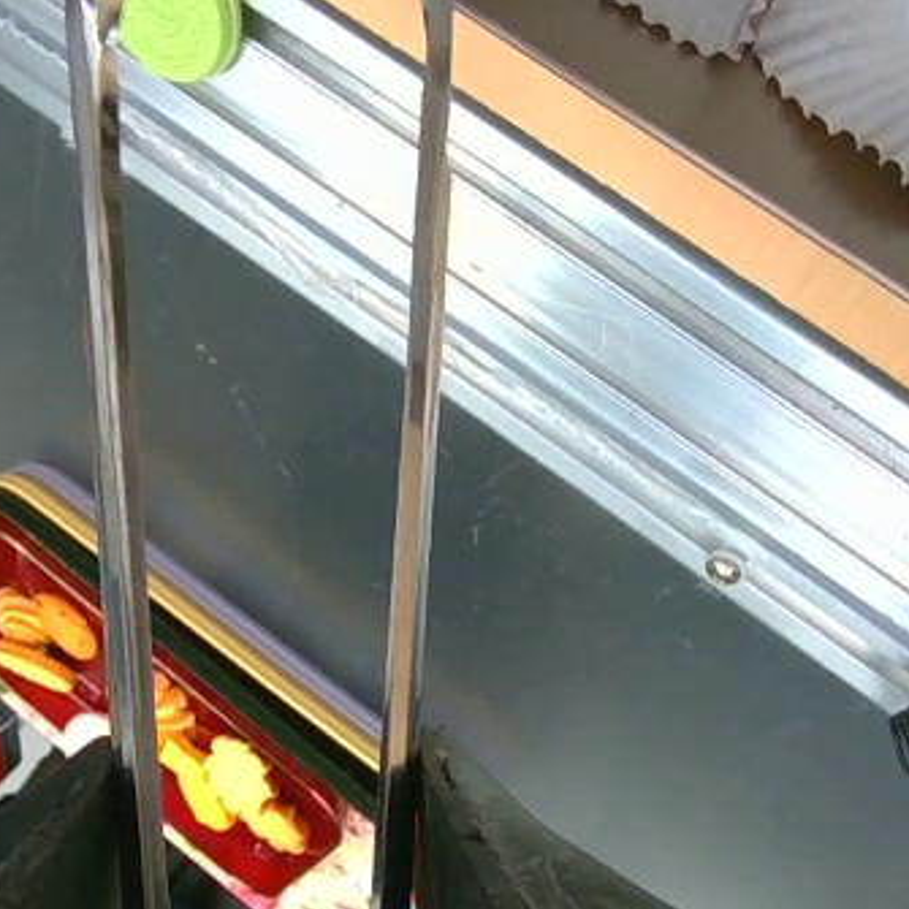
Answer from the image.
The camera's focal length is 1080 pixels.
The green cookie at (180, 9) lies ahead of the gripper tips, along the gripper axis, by 22.1 centimetres.
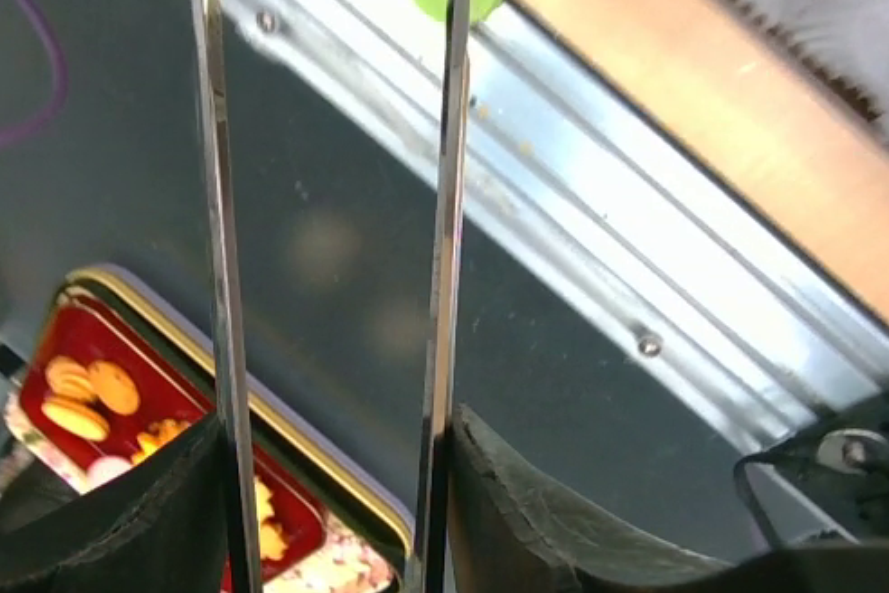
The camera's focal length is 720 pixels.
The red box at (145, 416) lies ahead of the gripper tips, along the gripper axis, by 20.0 centimetres.
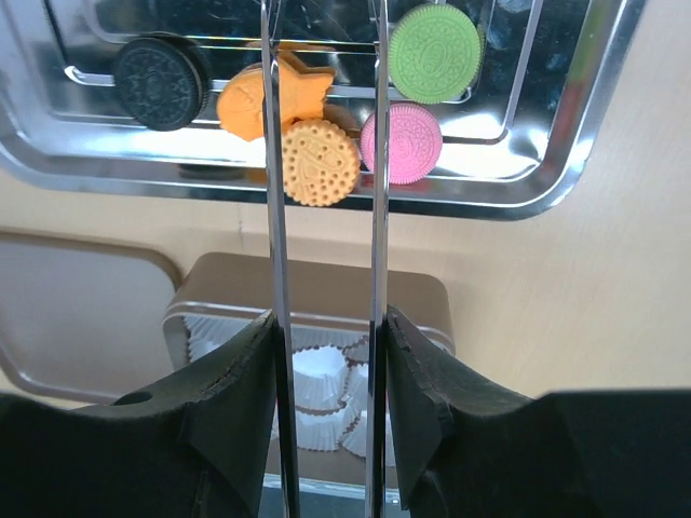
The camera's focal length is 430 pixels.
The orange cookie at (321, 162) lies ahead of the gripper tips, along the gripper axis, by 10.6 centimetres.
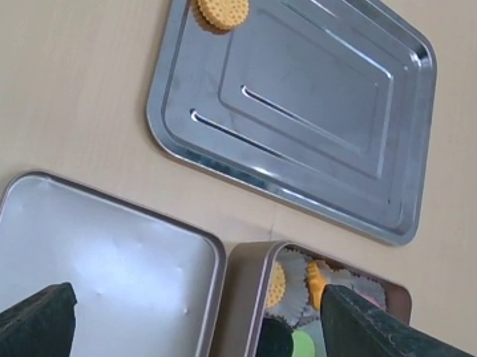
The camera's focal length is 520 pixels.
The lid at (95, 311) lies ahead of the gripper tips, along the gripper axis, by 11.7 centimetres.
